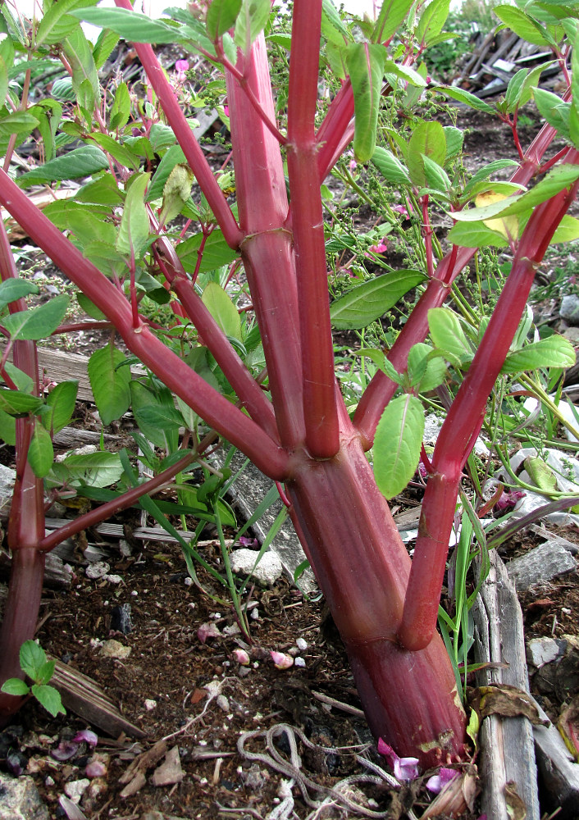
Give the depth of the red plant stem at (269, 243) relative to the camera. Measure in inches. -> 18.4 inches
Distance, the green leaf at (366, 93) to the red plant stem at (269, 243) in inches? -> 4.2 inches
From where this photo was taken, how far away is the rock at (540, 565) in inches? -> 22.0 inches
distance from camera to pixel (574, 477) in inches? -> 25.4 inches
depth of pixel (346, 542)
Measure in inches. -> 17.8 inches
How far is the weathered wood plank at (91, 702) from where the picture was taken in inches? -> 18.7 inches
